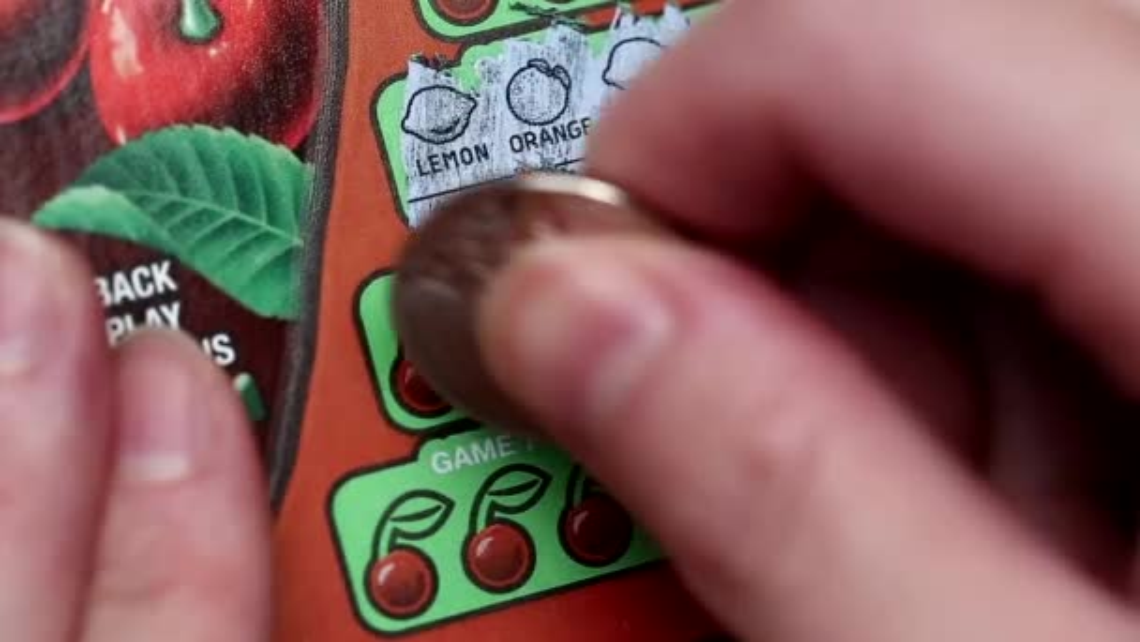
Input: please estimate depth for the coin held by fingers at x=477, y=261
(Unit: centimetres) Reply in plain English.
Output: That's 14.8 centimeters.
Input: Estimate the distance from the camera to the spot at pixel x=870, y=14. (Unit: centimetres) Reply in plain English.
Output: The spot at pixel x=870, y=14 sits about 15.2 centimeters away.
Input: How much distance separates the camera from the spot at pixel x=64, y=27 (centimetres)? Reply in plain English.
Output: The spot at pixel x=64, y=27 sits about 16.9 centimeters away.
